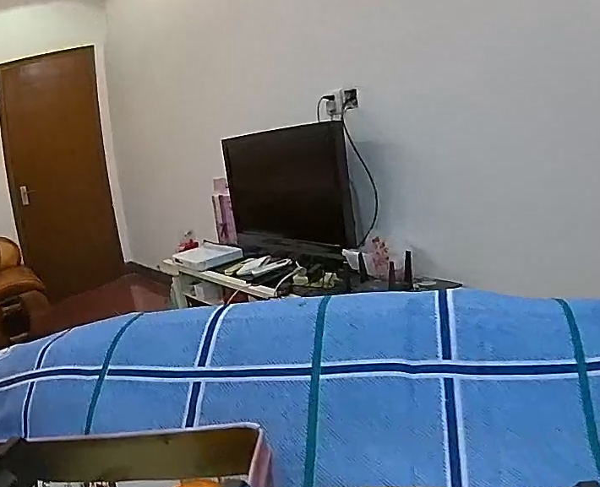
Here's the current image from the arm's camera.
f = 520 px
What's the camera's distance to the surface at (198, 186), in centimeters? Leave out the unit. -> 294
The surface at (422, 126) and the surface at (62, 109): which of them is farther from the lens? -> surface at (62, 109)
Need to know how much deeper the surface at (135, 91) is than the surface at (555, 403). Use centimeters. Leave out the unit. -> 329
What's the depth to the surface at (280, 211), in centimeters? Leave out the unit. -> 203
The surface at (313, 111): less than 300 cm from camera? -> Yep
